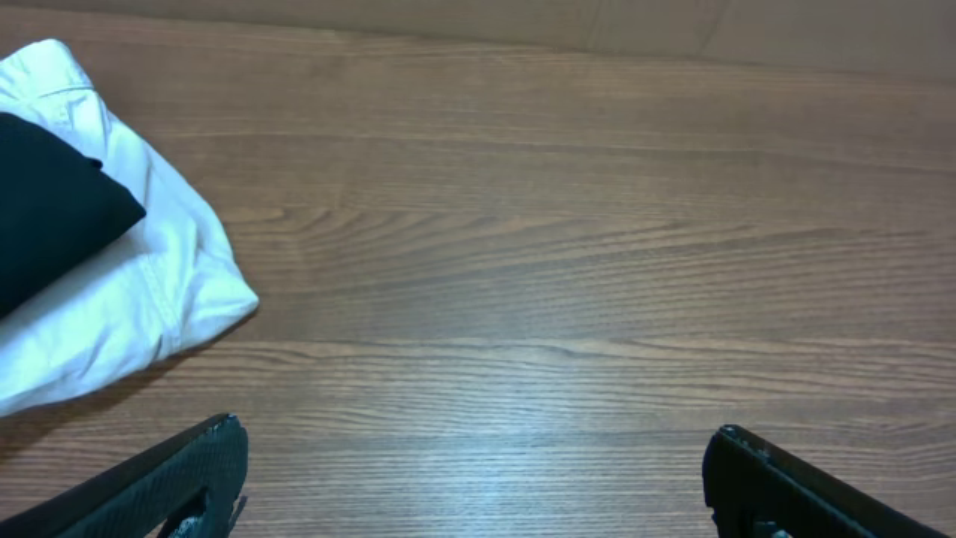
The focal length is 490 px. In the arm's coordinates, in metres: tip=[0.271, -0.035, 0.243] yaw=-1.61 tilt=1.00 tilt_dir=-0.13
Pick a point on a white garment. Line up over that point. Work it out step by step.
White garment: at (157, 293)
Where the gripper would land: (423, 524)
Gap right in the image ≈ -0.183 m
Gap up in the image ≈ 0.128 m
Image right, in the arm's axes = (cos(yaw), sin(yaw)) = (cos(-1.61), sin(-1.61)) = (-0.039, -0.999)
Image up, in the arm's axes = (-sin(yaw), cos(yaw)) = (0.999, -0.039)
Move = gap right × image right + gap up × image up = -0.183 × (-0.039, -0.999) + 0.128 × (0.999, -0.039) = (0.135, 0.178) m
Goal = tip + move = (0.271, -0.035) + (0.135, 0.178) = (0.406, 0.143) m
Distance to move = √(0.135² + 0.178²) = 0.223 m
Already lined up (within 0.02 m)? 0.223 ≥ 0.02, so no
